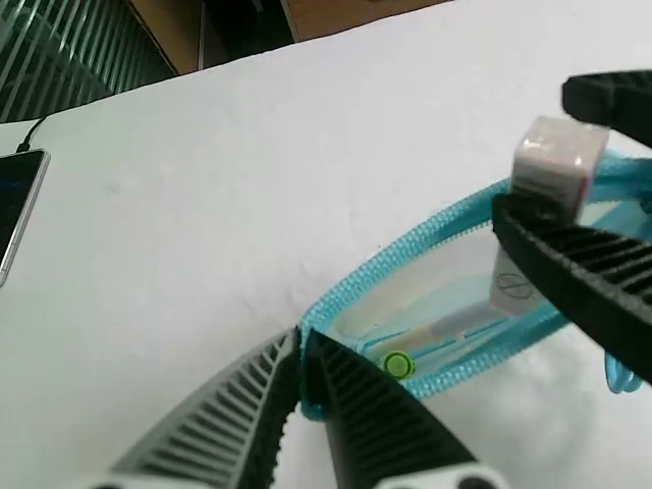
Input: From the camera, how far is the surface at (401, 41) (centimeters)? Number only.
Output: 35.5
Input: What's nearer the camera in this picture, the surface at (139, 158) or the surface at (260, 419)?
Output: surface at (260, 419)
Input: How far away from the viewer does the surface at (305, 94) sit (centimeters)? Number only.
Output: 35.7
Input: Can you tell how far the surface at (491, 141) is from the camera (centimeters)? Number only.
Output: 31.8
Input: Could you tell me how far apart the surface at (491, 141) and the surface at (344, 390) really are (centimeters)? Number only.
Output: 26.3
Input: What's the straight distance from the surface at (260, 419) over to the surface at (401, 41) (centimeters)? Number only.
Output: 32.9
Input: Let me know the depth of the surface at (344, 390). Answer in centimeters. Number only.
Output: 10.3
